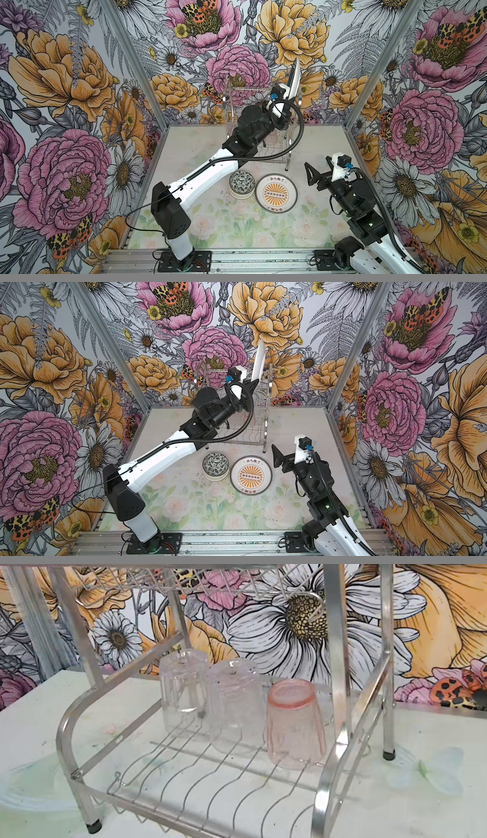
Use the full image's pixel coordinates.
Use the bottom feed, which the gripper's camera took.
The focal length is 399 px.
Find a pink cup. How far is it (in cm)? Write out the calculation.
Pixel: (295, 722)
Opposite edges: (265, 728), (322, 718)
Size in pixels = √((322 − 265)² + (728 − 718)²) = 58 px
Actual size ≈ 6.6 cm
Distance = focal length × actual size ÷ size in pixels = 399 × 6.6 ÷ 58 = 45.4 cm
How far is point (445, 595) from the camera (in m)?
0.564
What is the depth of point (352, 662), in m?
0.669
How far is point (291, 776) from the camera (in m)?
0.530
